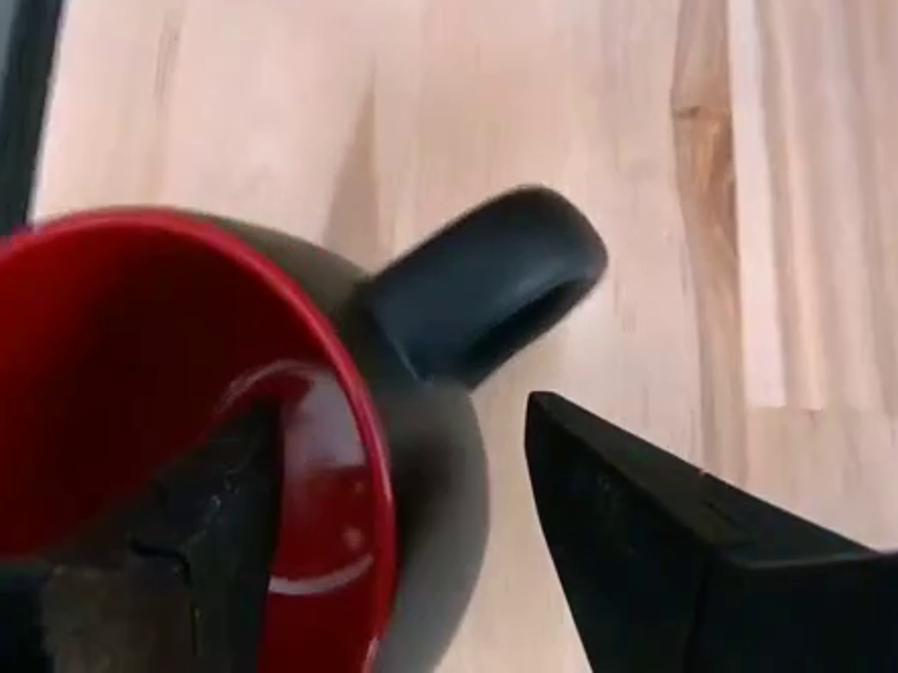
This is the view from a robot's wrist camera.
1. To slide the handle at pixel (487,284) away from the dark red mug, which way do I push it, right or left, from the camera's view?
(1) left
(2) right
2
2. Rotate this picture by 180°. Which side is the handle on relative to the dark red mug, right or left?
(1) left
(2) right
1
